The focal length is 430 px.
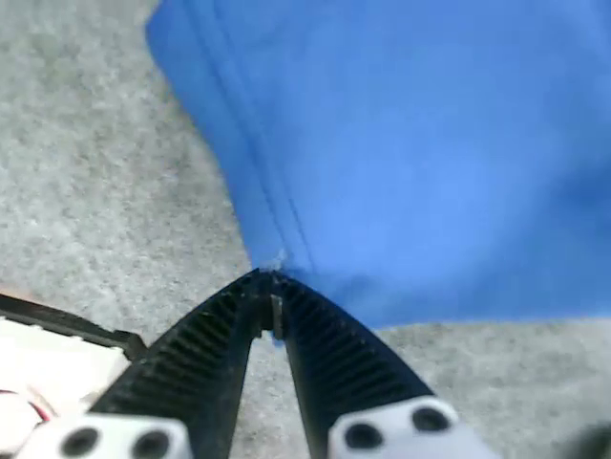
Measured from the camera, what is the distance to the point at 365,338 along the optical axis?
0.10 m

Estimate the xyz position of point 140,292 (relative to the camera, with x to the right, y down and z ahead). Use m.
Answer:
(-0.061, 0.026, 0.168)

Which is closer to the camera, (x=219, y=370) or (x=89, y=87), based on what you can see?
(x=219, y=370)

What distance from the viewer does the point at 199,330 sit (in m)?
0.10

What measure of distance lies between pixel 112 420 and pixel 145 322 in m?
0.11

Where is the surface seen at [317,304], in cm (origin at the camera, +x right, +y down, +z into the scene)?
(0.5, 2.1, 11.5)

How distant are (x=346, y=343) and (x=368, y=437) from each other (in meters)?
0.03

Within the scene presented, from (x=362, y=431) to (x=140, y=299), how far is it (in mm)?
119

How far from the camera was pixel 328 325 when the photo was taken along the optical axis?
0.11 metres

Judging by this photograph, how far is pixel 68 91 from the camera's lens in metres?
0.13

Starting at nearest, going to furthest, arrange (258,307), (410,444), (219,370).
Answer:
(410,444) → (219,370) → (258,307)

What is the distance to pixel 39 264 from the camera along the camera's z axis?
16.5 cm

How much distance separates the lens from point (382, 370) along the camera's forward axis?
0.302 ft

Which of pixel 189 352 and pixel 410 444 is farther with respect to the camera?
pixel 189 352

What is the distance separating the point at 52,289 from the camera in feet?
0.56

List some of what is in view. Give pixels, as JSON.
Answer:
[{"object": "blue shirt", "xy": [430, 143]}]

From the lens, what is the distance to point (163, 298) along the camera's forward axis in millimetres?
169
